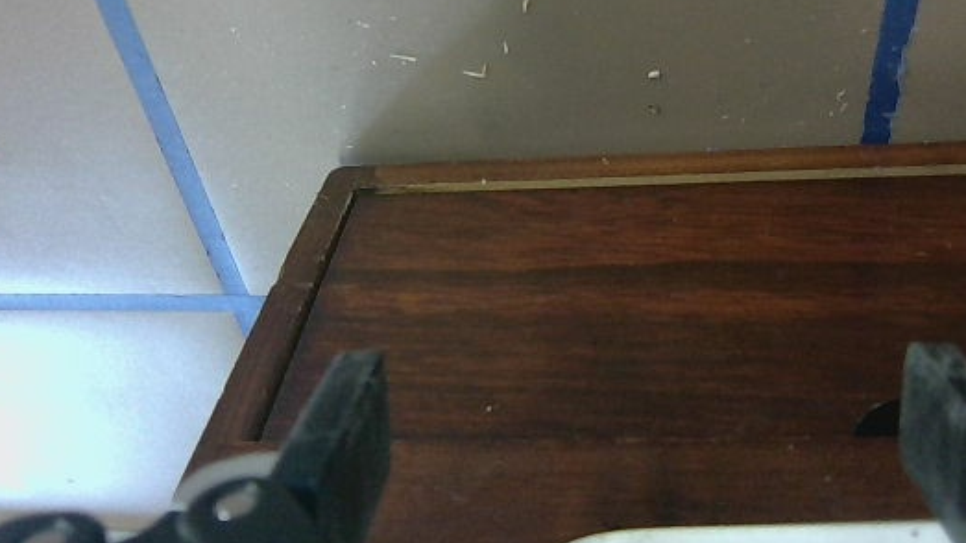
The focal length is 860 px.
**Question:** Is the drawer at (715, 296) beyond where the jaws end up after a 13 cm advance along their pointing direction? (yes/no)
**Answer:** no

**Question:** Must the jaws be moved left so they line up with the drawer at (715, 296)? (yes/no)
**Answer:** no

